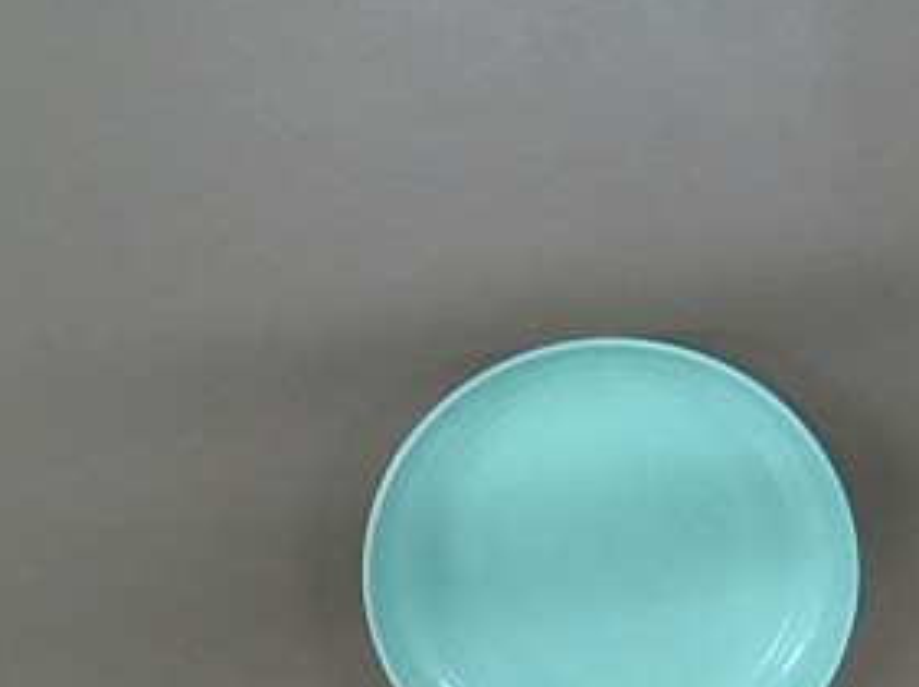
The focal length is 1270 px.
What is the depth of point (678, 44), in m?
0.49
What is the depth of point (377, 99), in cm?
49.5
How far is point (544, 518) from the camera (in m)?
0.52
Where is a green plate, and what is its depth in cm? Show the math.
Location: (609, 538)
Opposite edges: (368, 550), (854, 594)
Size in the image = √((854 − 368)² + (594 − 550)²) = 488 px
Real size ≈ 19.5 cm
Depth = focal length × real size / size in the image = 1270 × 19.5 / 488 = 50.7 cm
